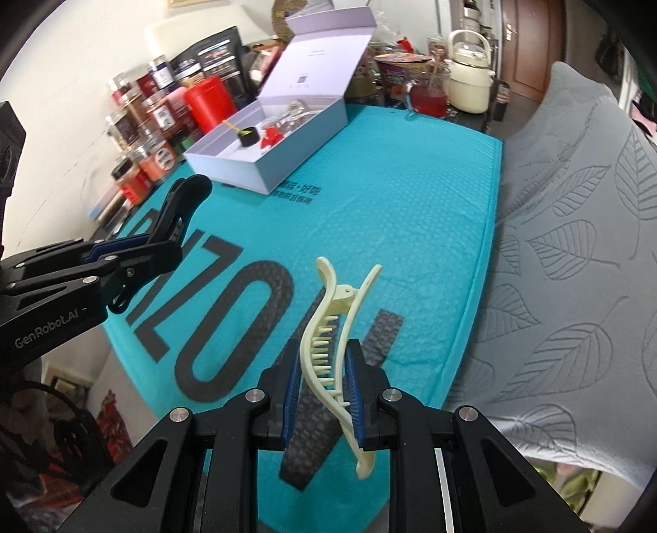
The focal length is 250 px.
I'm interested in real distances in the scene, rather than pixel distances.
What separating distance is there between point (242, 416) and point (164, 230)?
0.119 m

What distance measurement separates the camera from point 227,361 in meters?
0.223

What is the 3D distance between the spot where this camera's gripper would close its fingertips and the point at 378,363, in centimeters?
8.7

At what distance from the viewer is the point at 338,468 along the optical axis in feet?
0.503

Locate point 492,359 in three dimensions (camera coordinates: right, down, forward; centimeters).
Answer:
(22.3, 10.5, 26.6)

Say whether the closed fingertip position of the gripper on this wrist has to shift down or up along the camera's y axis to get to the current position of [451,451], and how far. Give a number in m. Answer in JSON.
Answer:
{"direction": "down", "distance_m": 0.017}

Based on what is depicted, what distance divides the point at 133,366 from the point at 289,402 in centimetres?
28.4

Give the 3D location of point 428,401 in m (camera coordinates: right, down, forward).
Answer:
(0.083, 0.095, 0.169)

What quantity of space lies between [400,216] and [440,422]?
24.1 centimetres

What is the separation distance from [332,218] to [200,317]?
0.618 ft

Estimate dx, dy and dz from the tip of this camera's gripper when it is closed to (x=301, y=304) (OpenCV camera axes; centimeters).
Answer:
(-2.2, -1.3, 11.2)

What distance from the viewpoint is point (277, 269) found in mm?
268

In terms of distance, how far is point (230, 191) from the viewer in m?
0.365

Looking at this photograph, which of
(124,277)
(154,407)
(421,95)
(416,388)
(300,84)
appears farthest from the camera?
(300,84)

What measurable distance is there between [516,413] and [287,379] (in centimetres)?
26.5

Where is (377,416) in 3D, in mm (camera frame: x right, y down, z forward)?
(17, 44, 71)

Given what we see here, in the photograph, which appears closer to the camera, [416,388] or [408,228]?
[416,388]

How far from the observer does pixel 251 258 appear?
284 millimetres

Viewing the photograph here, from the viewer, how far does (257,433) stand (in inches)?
2.53

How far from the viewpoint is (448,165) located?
0.292m

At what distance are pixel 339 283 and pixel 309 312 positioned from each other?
4.0cm

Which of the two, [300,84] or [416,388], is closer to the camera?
[416,388]

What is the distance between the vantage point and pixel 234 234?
0.311 m

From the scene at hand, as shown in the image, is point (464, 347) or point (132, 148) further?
point (132, 148)

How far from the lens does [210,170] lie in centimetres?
37.8

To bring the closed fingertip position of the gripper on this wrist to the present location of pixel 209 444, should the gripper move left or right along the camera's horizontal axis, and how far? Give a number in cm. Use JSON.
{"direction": "left", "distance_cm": 3.7}

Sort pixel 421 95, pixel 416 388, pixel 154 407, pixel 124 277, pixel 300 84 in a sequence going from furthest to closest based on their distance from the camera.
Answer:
pixel 300 84 > pixel 421 95 > pixel 154 407 > pixel 416 388 > pixel 124 277
